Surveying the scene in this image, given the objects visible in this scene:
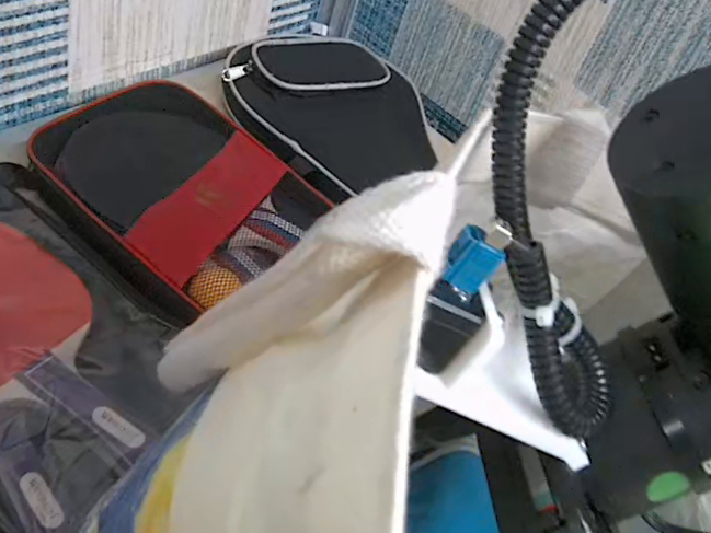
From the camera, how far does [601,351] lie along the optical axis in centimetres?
26.8

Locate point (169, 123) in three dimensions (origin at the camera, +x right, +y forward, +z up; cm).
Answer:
(-15.6, 61.8, 11.3)

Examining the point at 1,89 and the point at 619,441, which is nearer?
the point at 619,441

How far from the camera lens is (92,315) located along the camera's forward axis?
48.1 cm

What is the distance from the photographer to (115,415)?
433 mm

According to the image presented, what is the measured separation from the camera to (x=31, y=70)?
62.3cm

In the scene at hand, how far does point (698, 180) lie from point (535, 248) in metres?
0.05

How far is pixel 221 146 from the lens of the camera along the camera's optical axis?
0.62 metres

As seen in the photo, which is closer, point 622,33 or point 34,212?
point 34,212

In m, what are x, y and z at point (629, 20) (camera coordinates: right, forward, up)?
(0.258, 0.681, 0.218)

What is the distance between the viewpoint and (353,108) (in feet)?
2.33

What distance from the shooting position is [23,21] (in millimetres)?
591

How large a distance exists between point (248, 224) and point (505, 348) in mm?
364

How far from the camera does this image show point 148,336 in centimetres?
48.3

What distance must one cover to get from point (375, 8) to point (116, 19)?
1.044ft

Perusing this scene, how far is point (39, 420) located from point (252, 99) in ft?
1.14

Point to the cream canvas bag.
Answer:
[290, 427]
